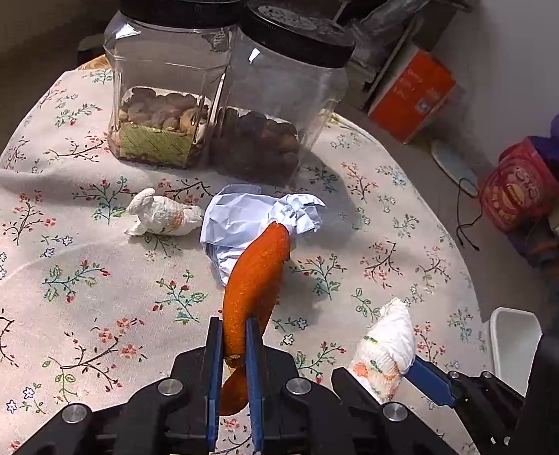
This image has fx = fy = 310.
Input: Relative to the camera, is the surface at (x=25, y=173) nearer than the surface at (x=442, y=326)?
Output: yes
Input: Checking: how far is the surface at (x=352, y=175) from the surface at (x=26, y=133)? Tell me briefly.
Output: approx 37.5 centimeters
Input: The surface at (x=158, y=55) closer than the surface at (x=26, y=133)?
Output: yes
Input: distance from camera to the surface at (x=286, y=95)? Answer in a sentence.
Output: The depth is 23.3 centimeters.
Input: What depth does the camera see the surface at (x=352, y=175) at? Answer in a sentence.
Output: It's 36.3 centimeters away.
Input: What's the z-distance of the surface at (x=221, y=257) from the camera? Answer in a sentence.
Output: It's roughly 21.7 centimeters from the lens.
